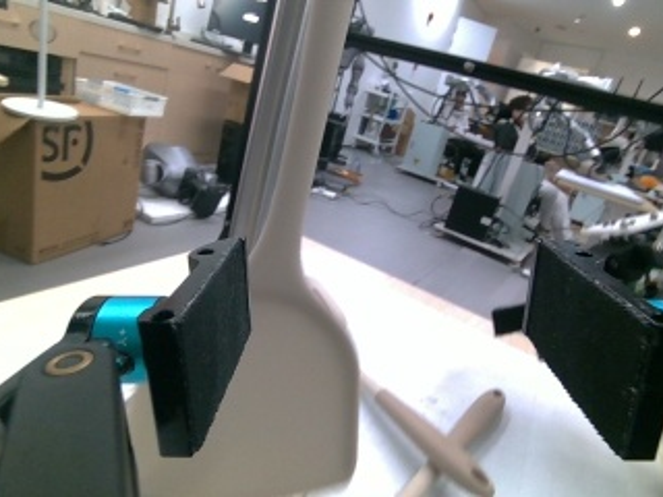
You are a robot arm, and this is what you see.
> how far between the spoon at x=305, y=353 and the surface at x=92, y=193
Around 179.3 cm.
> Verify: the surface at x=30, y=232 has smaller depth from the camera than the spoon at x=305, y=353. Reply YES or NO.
NO.
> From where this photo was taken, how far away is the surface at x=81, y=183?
Around 165.9 cm.
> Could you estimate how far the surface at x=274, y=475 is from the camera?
Around 18.6 cm.
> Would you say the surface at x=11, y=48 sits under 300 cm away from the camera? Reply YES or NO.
YES.
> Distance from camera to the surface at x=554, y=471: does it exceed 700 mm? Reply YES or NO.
NO.
